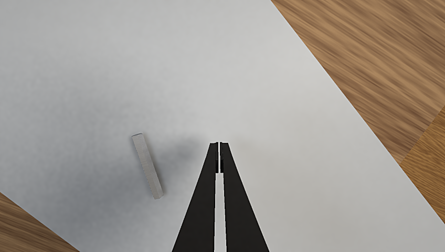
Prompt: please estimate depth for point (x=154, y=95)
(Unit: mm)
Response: 115mm.

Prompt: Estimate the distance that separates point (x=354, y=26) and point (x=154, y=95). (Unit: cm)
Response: 13.2cm.

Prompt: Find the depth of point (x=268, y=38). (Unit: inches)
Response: 4.3in.

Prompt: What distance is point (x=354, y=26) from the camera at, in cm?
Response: 10.9cm.

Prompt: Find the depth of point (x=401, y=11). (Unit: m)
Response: 0.108m.

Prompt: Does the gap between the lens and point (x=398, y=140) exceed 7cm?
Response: Yes.

